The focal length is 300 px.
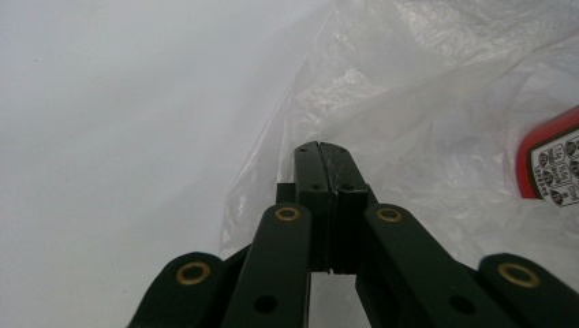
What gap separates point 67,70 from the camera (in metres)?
0.125

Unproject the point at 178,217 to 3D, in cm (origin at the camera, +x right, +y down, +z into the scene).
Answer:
(-4.0, 1.9, 10.6)

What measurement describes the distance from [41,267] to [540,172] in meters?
0.172

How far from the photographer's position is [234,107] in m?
0.124

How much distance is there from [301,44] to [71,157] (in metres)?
0.106

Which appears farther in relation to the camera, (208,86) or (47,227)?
(208,86)

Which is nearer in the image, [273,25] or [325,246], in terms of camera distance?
[325,246]

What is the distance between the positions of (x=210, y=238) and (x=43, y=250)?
5.6 centimetres

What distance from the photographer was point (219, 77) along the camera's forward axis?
129mm

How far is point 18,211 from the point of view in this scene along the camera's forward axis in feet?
0.338

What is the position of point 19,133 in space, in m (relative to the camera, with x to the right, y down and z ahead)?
(-0.104, -0.012, 0.113)

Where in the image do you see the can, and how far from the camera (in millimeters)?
(551,160), 105 millimeters

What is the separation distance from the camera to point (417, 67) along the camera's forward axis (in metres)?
0.127

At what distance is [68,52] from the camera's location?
128 millimetres

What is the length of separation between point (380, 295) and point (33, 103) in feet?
0.474

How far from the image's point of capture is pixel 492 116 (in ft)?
0.375

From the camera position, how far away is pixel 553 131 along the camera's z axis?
0.108 meters

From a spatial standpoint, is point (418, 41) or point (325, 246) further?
point (418, 41)
